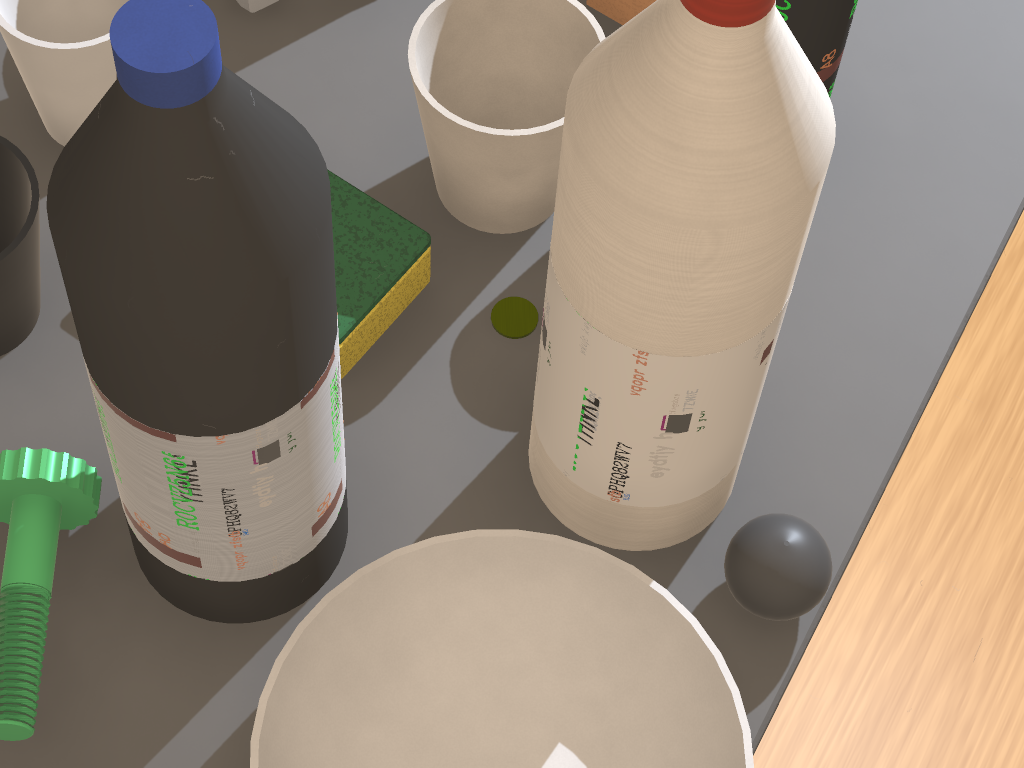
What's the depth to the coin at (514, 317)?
about 35.4 inches
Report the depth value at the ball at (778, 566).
about 31.6 inches
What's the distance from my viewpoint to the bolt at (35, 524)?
about 31.7 inches
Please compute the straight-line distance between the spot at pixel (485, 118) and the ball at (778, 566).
about 10.4 inches
